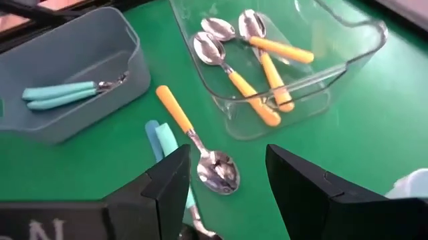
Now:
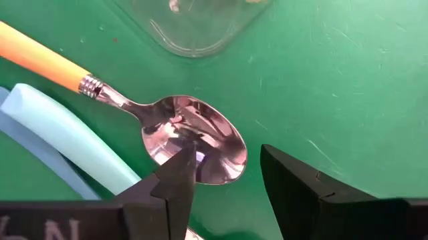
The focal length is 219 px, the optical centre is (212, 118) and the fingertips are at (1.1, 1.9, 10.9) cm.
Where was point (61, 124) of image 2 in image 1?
[171, 144]
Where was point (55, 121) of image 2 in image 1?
[170, 140]
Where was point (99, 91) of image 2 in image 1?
[193, 136]
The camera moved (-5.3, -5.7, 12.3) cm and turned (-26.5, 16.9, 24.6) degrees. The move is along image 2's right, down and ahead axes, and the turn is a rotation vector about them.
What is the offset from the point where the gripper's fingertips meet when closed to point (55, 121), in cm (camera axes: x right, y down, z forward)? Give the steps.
In image 1: (170, 140)
Lens distortion: small
Without the rotation = (170, 140) rotated by (26.5, -16.9, -24.6) degrees = (86, 69)
Shift in y = 69 - 121 = -52 px
Pixels from centre = 69 - 118 = -49 px
Depth = (focal length * move down - pixels from centre * move ahead) / shift = (219 * (-5.7) - (-49) * 12.3) / (-52) = (-1248.3 - (-602.7)) / (-52) = -645.6 / (-52) = 12.4 cm
Right of the camera = (x - centre x) * depth / focal length = (55 - 212) * 12.4 / 219 = -8.9 cm
Down from the camera = (y - centre y) * depth / focal length = (121 - 118) * 12.4 / 219 = 0.2 cm
Offset = (right, down, depth) - fingertips = (-8.9, 0.2, 12.4) - (1.1, 1.9, 10.9) = (-10.0, -1.7, 1.5) cm
Is that point where the fingertips would close? no
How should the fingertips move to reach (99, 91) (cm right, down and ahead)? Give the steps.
In image 1: (193, 136)
Lens distortion: small
Without the rotation = (193, 136) rotated by (26.5, -16.9, -24.6) degrees = (109, 54)
Shift in y = 54 - 91 = -37 px
Pixels from centre = 54 - 118 = -64 px
Depth = (focal length * move down - pixels from centre * move ahead) / shift = (219 * (-5.7) - (-64) * 12.3) / (-37) = (-1248.3 - (-787.2)) / (-37) = -461.1 / (-37) = 12.5 cm
Right of the camera = (x - centre x) * depth / focal length = (99 - 212) * 12.5 / 219 = -6.4 cm
Down from the camera = (y - centre y) * depth / focal length = (91 - 118) * 12.5 / 219 = -1.5 cm
Offset = (right, down, depth) - fingertips = (-6.4, -1.5, 12.5) - (1.1, 1.9, 10.9) = (-7.5, -3.4, 1.6) cm
Is that point where the fingertips would close? no
